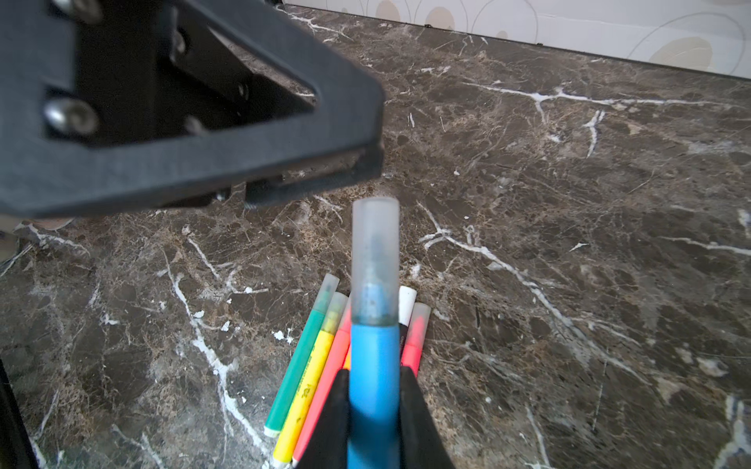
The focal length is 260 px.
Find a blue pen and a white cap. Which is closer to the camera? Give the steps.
Blue pen: at (374, 373), depth ≈ 7.4 cm
White cap: at (408, 294), depth ≈ 24.0 cm
Comparison: 7.4 < 24.0
Closer to the camera: blue pen
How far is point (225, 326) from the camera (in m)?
0.28
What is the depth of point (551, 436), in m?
0.19
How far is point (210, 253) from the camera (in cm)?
32.3
